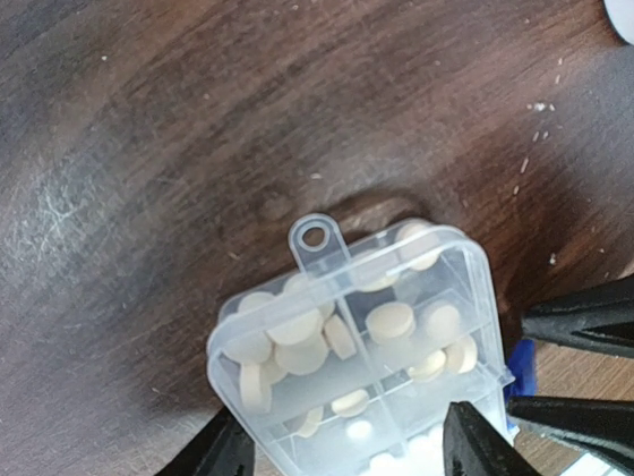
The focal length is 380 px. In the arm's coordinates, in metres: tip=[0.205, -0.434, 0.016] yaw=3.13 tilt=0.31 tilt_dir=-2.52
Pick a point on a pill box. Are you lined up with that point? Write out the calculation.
Pill box: at (339, 360)
Where the gripper would land: (346, 415)
Error right in the picture ≈ -0.003 m
Error up in the picture ≈ 0.022 m
Picture right, in the arm's axes = (cos(yaw), sin(yaw)) = (cos(3.13), sin(3.13)) = (-1.000, 0.012)
Picture up, in the arm's axes = (-sin(yaw), cos(yaw)) = (-0.012, -1.000)
Move = error right × picture right + error up × picture up = -0.003 × (-1.000, 0.012) + 0.022 × (-0.012, -1.000) = (0.003, -0.022) m
Target = tip + move = (0.205, -0.434) + (0.003, -0.022) = (0.208, -0.456) m
Distance to move = √(0.003² + (-0.022)²) = 0.022 m
Lined up (within 0.02 m)? 0.022 ≥ 0.02, so no
